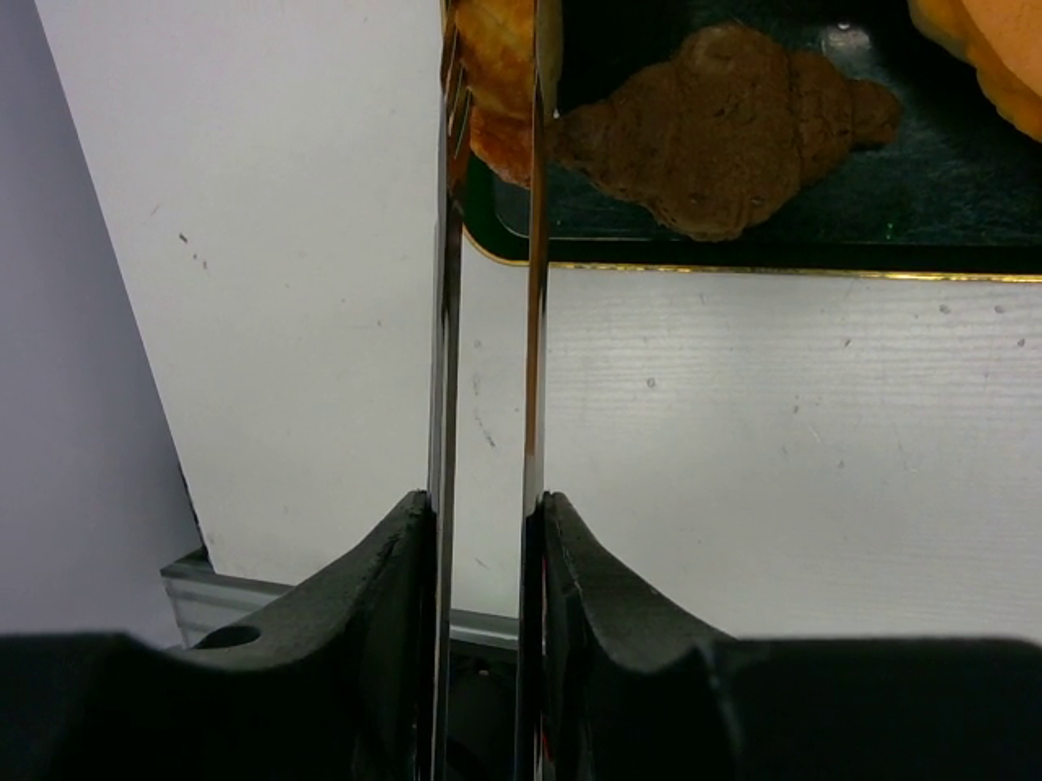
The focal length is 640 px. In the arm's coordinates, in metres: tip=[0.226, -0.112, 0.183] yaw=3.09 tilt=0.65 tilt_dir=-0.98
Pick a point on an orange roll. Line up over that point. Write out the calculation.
Orange roll: at (497, 67)
Spot straight below the gripper: (663, 336)
Error right in the picture ≈ -0.019 m
Error up in the picture ≈ 0.097 m
Picture right, in the arm's axes = (cos(yaw), sin(yaw)) = (cos(3.09), sin(3.09)) = (-0.999, 0.052)
Picture up, in the arm's axes = (-sin(yaw), cos(yaw)) = (-0.052, -0.999)
Move = error right × picture right + error up × picture up = -0.019 × (-0.999, 0.052) + 0.097 × (-0.052, -0.999) = (0.014, -0.098) m
Goal = tip + move = (0.226, -0.112) + (0.014, -0.098) = (0.240, -0.210) m
Length of the move = √(0.014² + (-0.098)²) = 0.099 m
Lined up already (within 0.02 m)? 0.099 ≥ 0.02, so no
